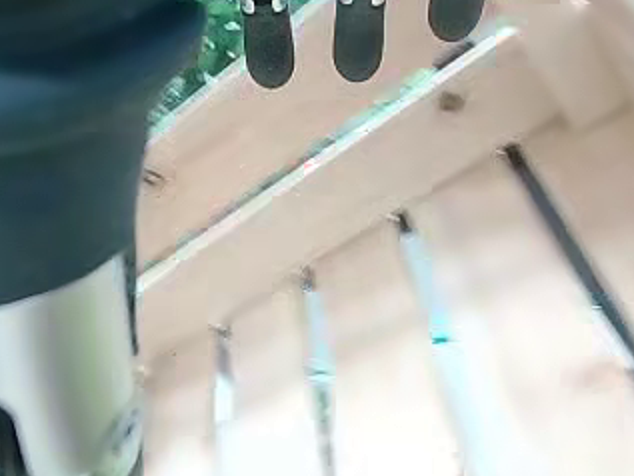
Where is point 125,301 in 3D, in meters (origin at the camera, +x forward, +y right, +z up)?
(0.089, -0.027, -0.009)

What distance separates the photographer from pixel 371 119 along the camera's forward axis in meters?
0.34

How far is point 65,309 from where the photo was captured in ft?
0.25

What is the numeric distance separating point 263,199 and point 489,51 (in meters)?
0.15

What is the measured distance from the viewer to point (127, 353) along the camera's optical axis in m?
0.09

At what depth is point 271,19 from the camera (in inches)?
7.34

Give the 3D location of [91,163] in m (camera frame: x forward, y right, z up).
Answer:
(0.067, -0.025, 0.008)

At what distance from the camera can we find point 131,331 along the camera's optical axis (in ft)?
0.32

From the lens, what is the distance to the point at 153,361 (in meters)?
0.43

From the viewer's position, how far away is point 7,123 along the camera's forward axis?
0.185ft

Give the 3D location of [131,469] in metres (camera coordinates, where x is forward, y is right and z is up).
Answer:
(0.105, -0.031, -0.038)

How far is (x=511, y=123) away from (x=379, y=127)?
0.07 metres

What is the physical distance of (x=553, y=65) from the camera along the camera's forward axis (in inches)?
11.63

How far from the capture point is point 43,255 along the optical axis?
70mm
